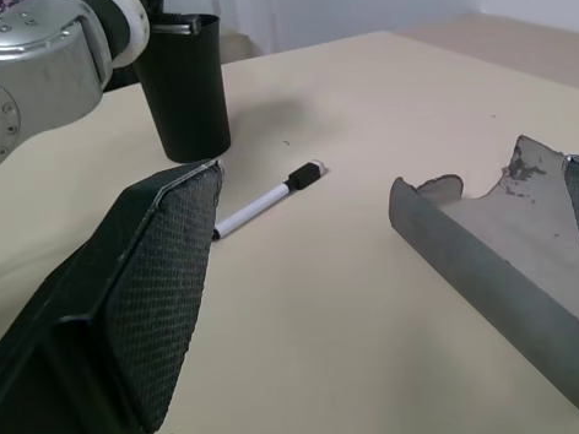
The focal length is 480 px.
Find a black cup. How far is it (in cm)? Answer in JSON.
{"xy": [185, 113], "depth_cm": 39.3}
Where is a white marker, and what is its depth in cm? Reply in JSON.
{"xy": [308, 174], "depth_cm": 36.7}
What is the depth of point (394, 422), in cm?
19.7
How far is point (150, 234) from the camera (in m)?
0.067
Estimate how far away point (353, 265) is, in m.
0.285
